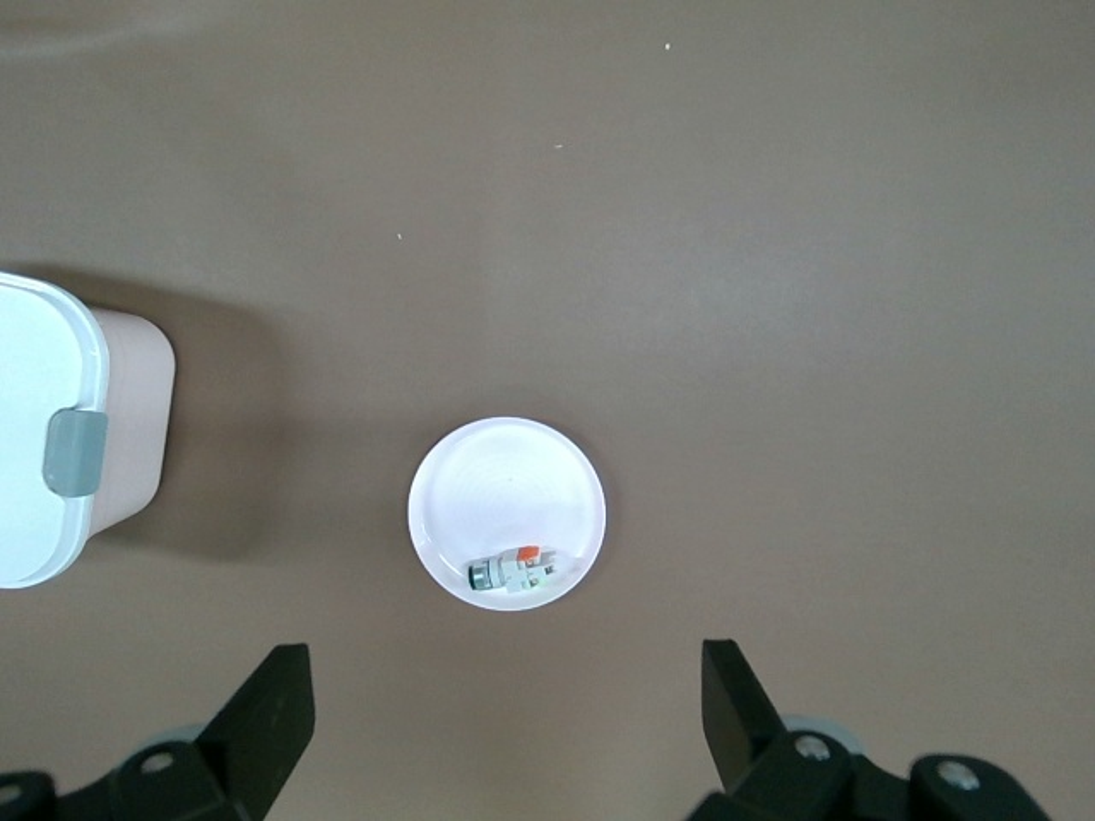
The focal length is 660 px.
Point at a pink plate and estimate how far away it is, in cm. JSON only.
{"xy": [505, 488], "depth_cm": 62.4}
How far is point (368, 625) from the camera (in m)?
0.649
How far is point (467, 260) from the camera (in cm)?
61.3
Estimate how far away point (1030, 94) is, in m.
0.576
